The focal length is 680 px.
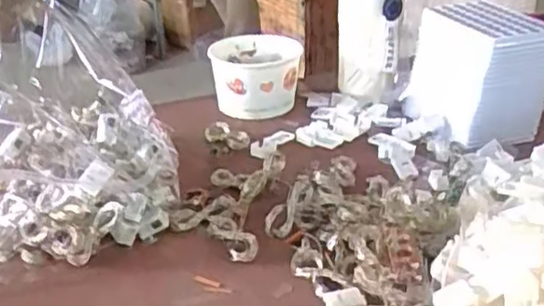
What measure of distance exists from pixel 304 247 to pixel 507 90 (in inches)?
12.34

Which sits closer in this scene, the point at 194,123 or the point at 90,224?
the point at 90,224

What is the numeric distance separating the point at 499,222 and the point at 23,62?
1.517ft

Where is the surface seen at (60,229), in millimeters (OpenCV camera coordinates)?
(-171, 62, 552)

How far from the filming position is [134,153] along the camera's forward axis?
1.917ft

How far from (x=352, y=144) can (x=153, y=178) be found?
25.7 cm

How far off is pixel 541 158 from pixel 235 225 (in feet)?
0.95

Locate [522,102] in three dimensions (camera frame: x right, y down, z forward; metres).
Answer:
(0.268, -0.055, 0.735)

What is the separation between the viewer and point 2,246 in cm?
56.4

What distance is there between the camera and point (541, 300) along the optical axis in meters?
0.42

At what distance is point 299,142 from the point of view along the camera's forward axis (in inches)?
29.92

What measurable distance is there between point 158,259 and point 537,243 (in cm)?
29.0

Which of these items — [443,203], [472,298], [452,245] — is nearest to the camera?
[472,298]

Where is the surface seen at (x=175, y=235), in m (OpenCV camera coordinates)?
(-0.083, 0.071, 0.589)

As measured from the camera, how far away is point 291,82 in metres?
0.82

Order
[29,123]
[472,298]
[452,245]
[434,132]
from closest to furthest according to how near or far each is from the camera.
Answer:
1. [472,298]
2. [452,245]
3. [29,123]
4. [434,132]

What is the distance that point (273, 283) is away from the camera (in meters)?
0.53

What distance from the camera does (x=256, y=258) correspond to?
0.57 metres

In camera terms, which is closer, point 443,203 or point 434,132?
point 443,203

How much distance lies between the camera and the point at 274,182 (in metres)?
0.64

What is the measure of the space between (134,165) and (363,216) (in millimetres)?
199

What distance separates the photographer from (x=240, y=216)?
60.1cm

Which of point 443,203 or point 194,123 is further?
point 194,123
